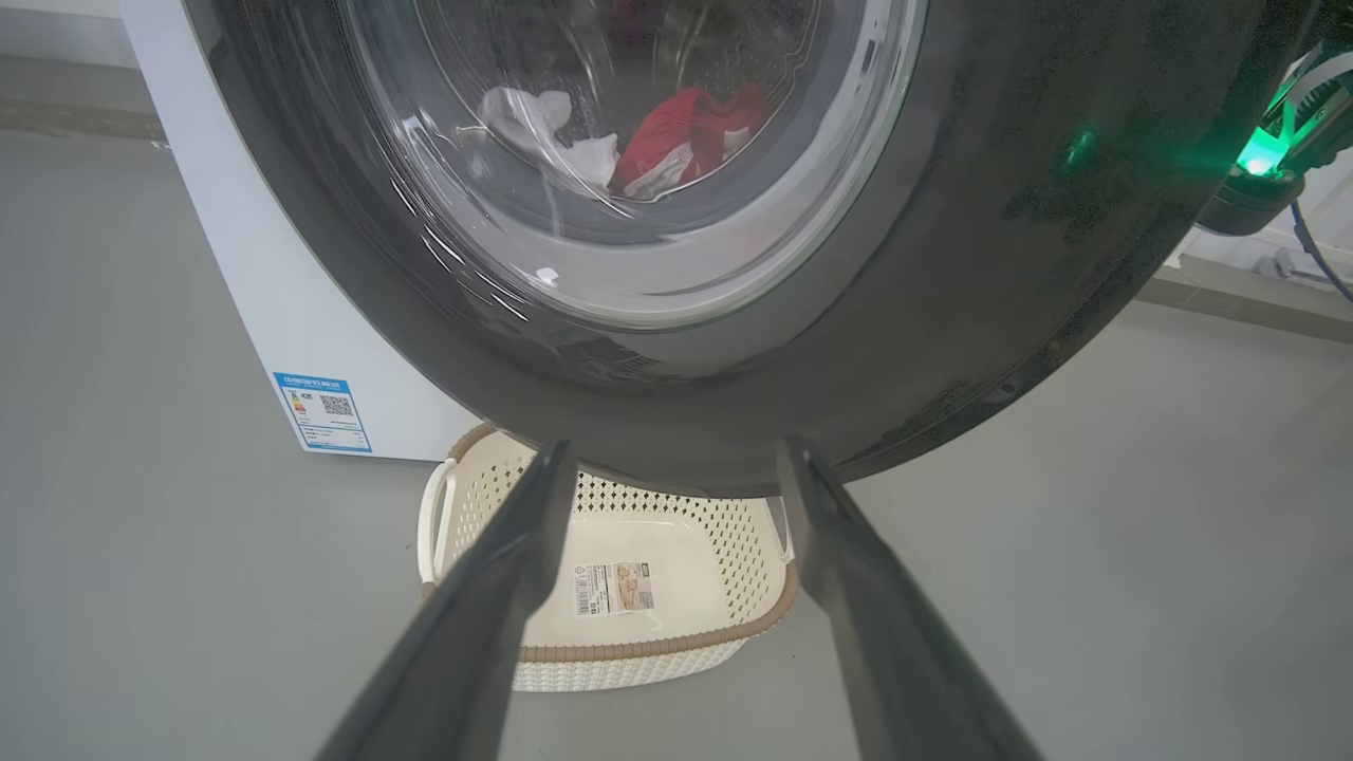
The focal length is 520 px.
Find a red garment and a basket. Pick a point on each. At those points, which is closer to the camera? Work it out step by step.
Red garment: pixel (698, 130), depth ≈ 43.6 cm
Basket: pixel (679, 548), depth ≈ 57.3 cm
Comparison: 43.6 < 57.3
Closer: red garment
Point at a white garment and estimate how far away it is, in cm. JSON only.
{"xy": [579, 165], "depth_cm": 42.6}
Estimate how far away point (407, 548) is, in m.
0.517
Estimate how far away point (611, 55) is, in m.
0.415
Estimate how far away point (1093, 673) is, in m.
0.554
